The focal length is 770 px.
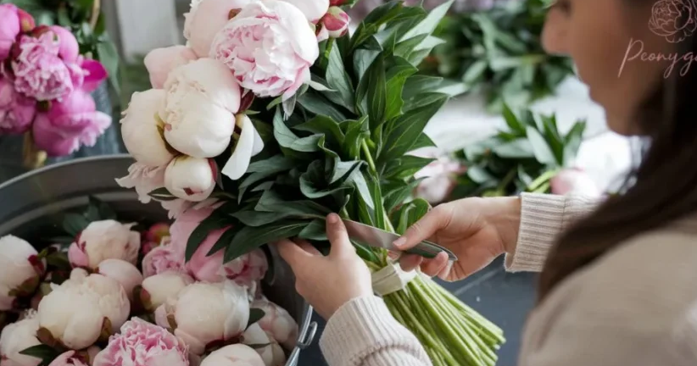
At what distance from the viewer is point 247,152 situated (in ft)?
1.97

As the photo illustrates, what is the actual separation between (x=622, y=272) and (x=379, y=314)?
259 millimetres

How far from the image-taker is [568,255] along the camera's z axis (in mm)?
458

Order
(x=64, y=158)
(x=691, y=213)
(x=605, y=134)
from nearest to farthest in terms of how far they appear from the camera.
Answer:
(x=691, y=213) → (x=64, y=158) → (x=605, y=134)

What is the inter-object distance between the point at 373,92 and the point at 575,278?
0.31 m

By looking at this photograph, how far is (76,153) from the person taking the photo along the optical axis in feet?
3.17

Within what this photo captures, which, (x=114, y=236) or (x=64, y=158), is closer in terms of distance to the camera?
(x=114, y=236)

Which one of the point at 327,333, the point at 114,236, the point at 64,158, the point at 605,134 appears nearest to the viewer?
the point at 327,333

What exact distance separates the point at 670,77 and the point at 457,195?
0.67 metres

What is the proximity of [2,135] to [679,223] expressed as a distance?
760mm

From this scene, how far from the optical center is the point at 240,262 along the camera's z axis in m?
0.70

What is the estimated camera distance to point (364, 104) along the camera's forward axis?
27.1 inches

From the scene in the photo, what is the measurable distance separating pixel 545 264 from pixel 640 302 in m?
0.11

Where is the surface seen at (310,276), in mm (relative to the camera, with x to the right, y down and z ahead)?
(-32, 79, 651)

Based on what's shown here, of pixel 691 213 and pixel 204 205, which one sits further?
pixel 204 205

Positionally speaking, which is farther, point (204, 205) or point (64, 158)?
point (64, 158)

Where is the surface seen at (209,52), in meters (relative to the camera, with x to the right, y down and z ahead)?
(-0.11, -0.11, 0.63)

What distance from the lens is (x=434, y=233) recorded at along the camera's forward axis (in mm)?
755

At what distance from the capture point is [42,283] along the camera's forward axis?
0.79 metres

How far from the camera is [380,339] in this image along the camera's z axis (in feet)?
1.97

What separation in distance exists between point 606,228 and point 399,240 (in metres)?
0.27

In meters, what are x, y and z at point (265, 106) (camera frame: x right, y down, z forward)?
(-0.07, -0.07, 0.66)

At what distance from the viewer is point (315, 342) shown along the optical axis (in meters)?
0.90
